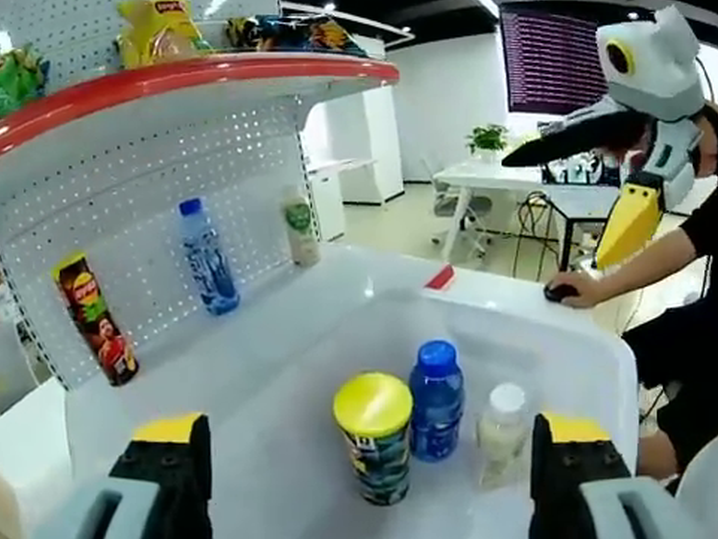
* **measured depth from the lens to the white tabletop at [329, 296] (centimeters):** 54
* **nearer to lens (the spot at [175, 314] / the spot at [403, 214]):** spot at [175, 314]
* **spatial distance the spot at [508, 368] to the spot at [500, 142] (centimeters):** 270
